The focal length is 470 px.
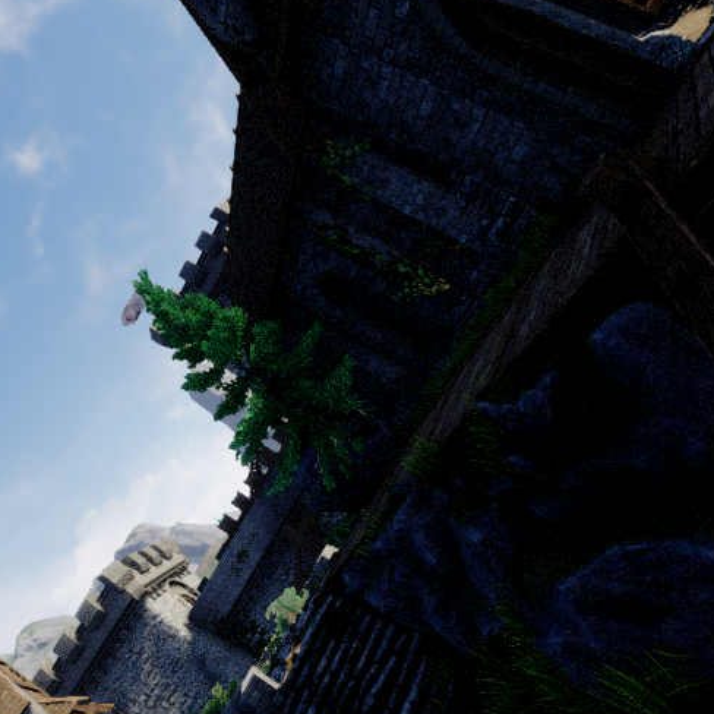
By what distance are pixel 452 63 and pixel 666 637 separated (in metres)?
6.67

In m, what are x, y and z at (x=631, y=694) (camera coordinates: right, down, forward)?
(2.15, 2.65, 4.03)

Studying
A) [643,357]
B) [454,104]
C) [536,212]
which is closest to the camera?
[643,357]

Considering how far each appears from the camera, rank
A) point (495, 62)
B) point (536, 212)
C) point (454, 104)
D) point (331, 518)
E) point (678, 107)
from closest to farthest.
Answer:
point (678, 107), point (495, 62), point (454, 104), point (536, 212), point (331, 518)

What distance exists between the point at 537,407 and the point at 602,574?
137 centimetres

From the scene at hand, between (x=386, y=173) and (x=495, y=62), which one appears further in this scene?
(x=386, y=173)

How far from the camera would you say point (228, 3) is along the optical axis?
6.95 m

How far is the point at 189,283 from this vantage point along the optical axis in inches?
1330

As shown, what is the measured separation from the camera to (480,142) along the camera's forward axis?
678 cm

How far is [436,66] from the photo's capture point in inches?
252

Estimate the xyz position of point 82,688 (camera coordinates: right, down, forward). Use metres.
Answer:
(-19.43, 23.23, 33.09)

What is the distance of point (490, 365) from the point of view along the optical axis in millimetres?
7170

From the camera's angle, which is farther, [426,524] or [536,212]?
[536,212]

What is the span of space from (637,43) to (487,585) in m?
13.2

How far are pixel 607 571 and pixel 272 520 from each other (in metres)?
34.4

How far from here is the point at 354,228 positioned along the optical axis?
12.2 meters

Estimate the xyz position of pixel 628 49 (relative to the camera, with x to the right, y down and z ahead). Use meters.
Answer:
(6.74, -7.73, 11.77)

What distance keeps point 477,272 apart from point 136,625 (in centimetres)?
3633

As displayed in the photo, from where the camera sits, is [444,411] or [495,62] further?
[444,411]

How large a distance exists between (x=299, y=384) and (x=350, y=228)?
465 centimetres

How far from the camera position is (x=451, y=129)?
6.82 meters

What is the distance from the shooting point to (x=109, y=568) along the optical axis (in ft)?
112

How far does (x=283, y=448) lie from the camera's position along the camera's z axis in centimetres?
3668
